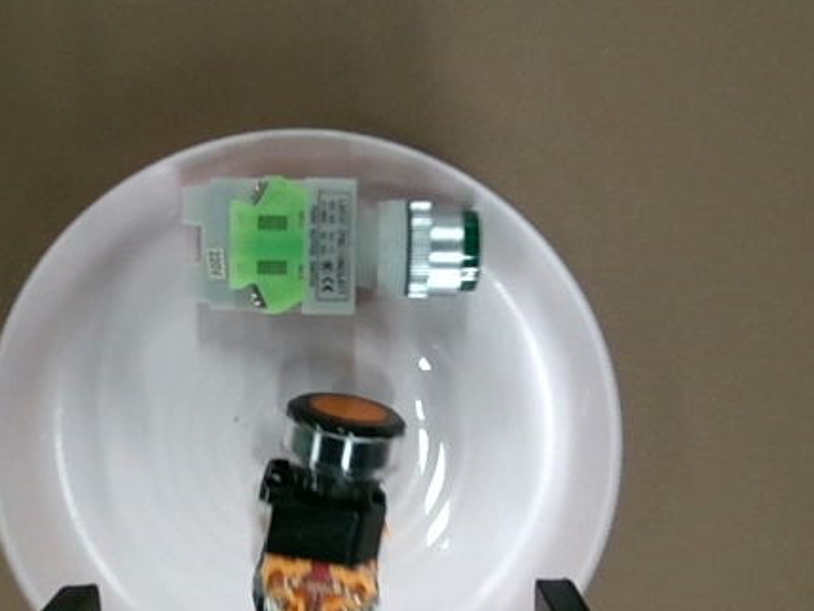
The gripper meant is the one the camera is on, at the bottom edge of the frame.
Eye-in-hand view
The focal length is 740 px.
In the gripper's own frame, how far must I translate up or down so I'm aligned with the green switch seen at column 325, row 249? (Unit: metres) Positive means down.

-0.076

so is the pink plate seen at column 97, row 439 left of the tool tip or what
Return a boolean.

true

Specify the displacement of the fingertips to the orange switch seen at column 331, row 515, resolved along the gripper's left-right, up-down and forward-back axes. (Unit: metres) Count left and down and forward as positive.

-0.001, -0.001, 0.047

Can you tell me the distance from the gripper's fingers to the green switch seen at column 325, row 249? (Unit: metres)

0.089

